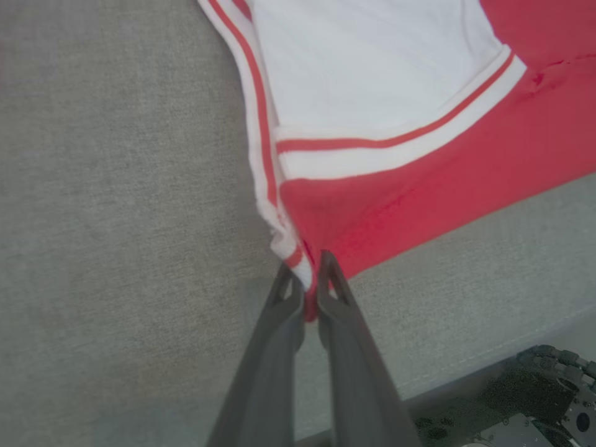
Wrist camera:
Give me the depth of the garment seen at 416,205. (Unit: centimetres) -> Around 14.2 centimetres.
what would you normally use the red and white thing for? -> it's normally worn as clothing.
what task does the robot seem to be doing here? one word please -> folding
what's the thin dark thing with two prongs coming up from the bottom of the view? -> the gripper's fingers
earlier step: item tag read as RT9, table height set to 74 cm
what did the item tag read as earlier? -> the item tag read as RT9.
